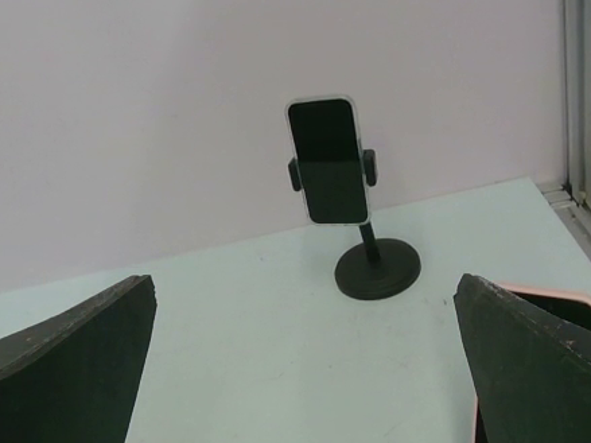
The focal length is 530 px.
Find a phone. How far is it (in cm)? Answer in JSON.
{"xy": [323, 129], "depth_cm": 54.2}
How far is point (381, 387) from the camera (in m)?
0.531
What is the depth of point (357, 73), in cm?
70.5
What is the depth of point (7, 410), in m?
0.079
